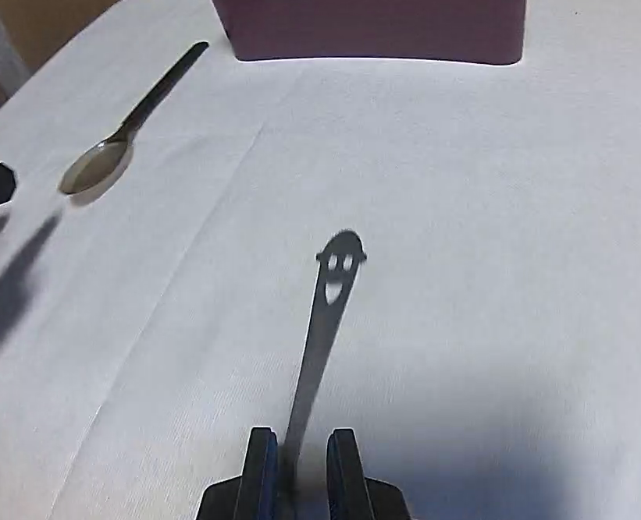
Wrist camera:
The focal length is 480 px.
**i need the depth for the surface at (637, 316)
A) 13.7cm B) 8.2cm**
A) 13.7cm

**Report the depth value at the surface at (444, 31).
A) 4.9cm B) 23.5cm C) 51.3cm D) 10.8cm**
B) 23.5cm

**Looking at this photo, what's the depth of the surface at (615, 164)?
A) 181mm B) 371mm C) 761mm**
A) 181mm

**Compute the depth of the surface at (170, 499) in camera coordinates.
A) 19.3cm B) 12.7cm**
B) 12.7cm

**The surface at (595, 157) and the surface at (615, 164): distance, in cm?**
1.0cm

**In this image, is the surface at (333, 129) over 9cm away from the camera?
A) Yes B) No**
A) Yes

